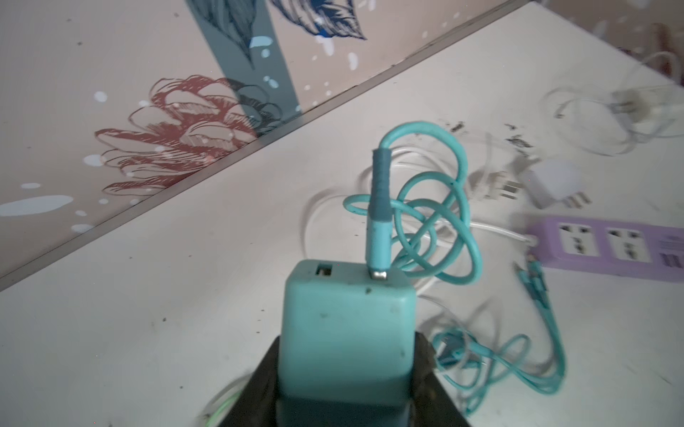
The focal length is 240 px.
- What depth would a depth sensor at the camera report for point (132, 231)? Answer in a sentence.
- The range from the camera to point (132, 231) is 330 mm.
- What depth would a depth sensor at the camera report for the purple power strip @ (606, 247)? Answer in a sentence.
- The range from the camera to the purple power strip @ (606, 247) is 257 mm.
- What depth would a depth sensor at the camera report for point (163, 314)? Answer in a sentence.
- The range from the camera to point (163, 314) is 285 mm.
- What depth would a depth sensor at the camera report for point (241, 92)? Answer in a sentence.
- The range from the camera to point (241, 92) is 346 mm.
